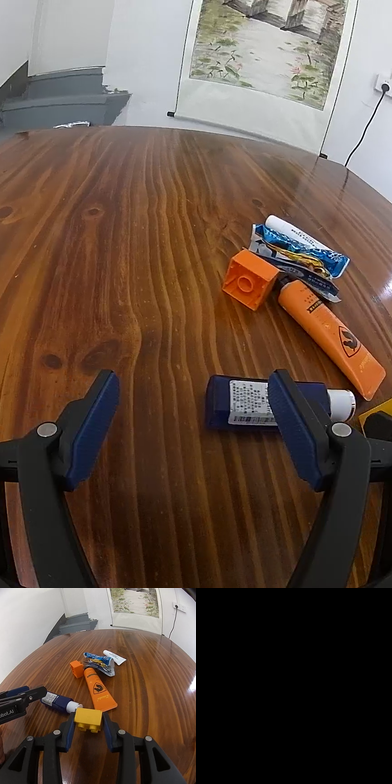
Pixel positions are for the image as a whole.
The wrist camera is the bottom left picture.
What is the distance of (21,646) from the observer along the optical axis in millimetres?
1104

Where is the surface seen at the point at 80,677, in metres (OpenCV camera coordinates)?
(-0.040, -0.021, 0.218)

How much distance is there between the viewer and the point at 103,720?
10.1cm

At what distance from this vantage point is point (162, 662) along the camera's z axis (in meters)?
0.240

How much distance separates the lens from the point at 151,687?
0.174 metres

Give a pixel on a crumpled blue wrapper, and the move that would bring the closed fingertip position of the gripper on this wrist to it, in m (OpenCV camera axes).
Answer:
(99, 662), offset (0.016, -0.095, 0.070)

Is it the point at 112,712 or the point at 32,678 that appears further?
the point at 32,678

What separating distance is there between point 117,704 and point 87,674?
84mm

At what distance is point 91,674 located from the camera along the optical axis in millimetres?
186

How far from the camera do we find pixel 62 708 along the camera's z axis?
0.138 meters

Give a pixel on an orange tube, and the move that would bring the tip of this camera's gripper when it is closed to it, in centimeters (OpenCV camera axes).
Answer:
(98, 689), offset (1.2, -3.8, 3.5)

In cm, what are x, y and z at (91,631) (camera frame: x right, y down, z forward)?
(-3.8, -40.4, 60.7)

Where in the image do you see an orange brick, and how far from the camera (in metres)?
[76, 668], 0.199 metres

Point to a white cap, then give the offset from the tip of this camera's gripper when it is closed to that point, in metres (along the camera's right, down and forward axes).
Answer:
[73,707], offset (-0.025, -0.012, 0.009)

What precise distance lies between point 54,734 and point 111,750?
5.2 cm

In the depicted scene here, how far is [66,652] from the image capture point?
0.346 metres

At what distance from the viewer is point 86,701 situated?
166 millimetres

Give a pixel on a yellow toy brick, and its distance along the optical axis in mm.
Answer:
[88, 718], 102 mm

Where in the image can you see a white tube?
(114, 657)

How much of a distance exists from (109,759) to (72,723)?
0.071m

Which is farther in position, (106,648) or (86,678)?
(106,648)

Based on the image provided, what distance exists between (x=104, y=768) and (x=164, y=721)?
0.118 meters
